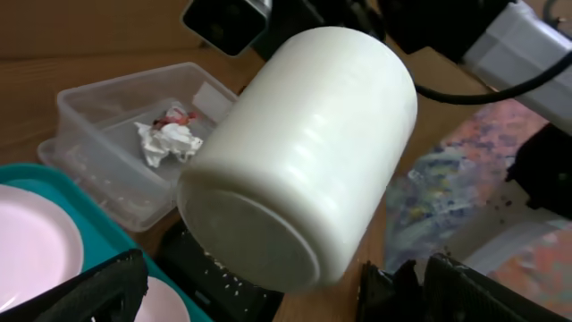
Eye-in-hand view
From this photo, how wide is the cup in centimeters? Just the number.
6.0

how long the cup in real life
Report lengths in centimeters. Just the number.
10.5

